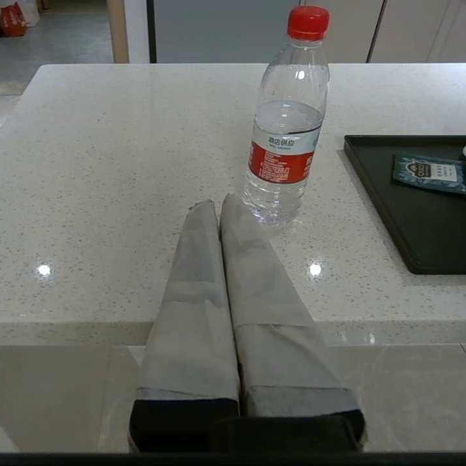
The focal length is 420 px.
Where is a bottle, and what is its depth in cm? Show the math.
Location: (289, 115)
Edge pixels: (256, 109), (322, 120)
Size in pixels = sqrt((322 - 256)^2 + (120 - 109)^2) = 67 px
True size: about 6.0 cm
Depth = focal length * true size / size in pixels = 420 * 6.0 / 67 = 37.6 cm
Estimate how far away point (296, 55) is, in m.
0.35
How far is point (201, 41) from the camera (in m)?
1.67
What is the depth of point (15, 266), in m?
0.42
